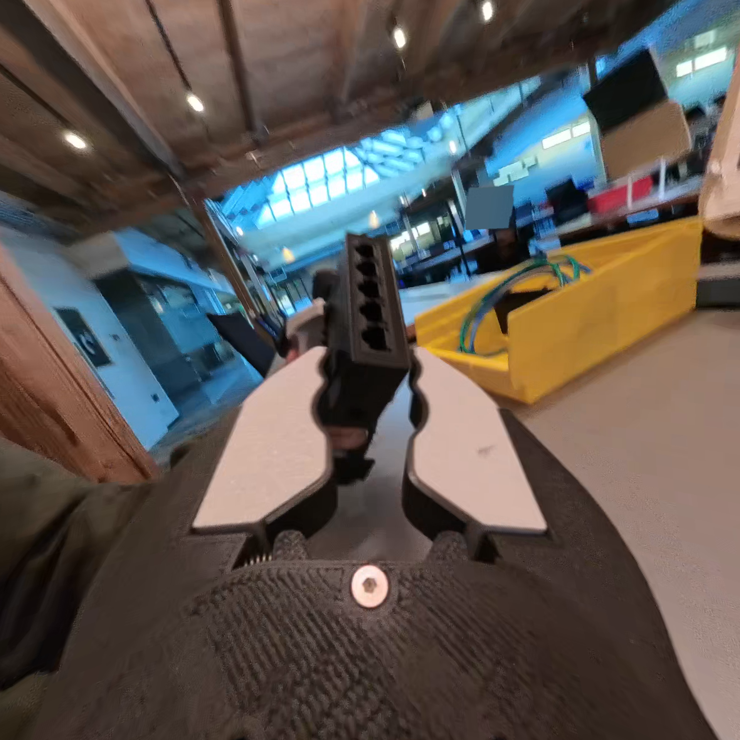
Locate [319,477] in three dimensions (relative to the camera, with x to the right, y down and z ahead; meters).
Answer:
(-0.012, 0.025, 0.072)

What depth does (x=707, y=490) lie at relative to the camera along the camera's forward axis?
0.181 metres

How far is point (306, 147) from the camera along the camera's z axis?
478.7cm

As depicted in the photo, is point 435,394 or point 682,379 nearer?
point 435,394

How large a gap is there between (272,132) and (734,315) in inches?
230.07

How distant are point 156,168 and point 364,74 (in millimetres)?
3181

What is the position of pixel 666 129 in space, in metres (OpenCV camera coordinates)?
(1.263, -1.023, 1.320)

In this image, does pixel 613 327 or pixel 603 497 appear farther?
pixel 613 327

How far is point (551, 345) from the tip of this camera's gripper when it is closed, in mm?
253

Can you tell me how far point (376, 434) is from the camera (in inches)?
15.84

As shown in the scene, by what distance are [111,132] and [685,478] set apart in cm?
522.3

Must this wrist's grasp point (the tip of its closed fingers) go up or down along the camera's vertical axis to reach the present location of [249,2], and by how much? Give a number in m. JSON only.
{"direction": "up", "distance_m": 3.270}

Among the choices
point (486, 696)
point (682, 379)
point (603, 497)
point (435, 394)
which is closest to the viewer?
point (486, 696)

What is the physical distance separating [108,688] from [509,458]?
0.080 metres

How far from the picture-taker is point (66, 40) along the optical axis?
7.292ft

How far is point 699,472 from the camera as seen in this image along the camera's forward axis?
19.2cm

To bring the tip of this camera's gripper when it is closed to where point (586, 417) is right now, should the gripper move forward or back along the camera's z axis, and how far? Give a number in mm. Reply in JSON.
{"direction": "forward", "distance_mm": 134}

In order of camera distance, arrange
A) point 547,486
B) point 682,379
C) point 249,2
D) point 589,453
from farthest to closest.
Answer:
point 249,2 → point 682,379 → point 589,453 → point 547,486

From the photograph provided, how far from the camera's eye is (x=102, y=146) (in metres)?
3.578

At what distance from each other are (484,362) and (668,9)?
7.616 m

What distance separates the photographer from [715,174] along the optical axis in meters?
0.305

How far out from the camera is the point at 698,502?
0.177 metres

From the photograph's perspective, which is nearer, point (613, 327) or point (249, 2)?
point (613, 327)

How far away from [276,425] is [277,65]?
5.079 m

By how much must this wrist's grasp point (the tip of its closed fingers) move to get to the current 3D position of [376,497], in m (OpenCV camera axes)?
(0.006, 0.127, 0.144)

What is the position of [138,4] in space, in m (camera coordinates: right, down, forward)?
(-1.804, -2.851, 2.424)

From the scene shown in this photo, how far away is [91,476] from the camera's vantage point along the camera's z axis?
0.601 m
